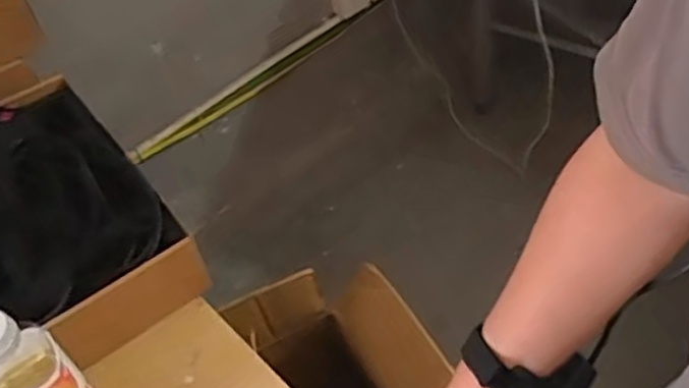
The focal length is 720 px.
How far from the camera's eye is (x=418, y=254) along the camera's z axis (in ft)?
5.313

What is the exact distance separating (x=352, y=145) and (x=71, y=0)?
2.802ft

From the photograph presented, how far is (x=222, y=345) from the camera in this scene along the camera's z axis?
0.733 metres

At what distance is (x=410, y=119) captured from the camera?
2109 millimetres

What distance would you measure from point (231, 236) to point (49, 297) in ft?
3.627

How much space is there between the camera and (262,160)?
1.804 meters

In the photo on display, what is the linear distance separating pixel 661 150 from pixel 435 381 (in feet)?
2.096

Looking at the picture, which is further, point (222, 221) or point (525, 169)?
point (222, 221)

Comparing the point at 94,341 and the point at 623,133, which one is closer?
the point at 623,133

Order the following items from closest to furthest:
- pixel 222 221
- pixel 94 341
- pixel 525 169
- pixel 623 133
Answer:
pixel 623 133 → pixel 94 341 → pixel 525 169 → pixel 222 221

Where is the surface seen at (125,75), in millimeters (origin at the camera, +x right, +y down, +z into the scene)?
(-424, -231, 1436)

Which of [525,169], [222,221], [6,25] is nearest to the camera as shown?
[6,25]

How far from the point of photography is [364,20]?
1787 mm

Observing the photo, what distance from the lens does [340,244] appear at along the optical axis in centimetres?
168.6

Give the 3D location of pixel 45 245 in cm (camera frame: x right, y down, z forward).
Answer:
(-27.8, 4.8, 70.2)

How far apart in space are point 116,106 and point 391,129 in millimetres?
858

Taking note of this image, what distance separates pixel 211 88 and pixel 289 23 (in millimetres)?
238

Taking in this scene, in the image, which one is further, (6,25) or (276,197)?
(276,197)

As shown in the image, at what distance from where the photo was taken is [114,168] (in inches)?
31.48

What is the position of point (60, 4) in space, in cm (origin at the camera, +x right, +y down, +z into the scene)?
(-52.6, -35.3, 137.7)

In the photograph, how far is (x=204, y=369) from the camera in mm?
724

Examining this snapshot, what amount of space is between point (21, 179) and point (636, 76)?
594mm

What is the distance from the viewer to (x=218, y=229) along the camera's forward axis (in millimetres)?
1784
